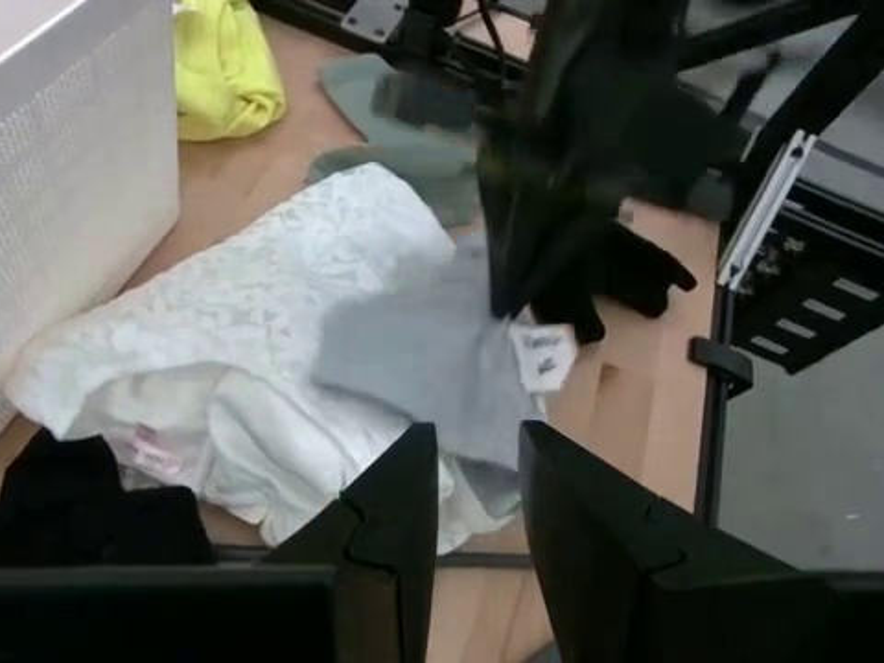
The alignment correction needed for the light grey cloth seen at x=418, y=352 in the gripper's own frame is 1 cm to the left and 6 cm down.
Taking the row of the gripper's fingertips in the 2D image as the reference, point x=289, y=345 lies above it.
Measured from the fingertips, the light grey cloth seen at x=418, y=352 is 20 cm away.
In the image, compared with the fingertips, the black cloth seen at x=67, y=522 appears lower.
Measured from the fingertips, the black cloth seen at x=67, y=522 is 29 cm away.
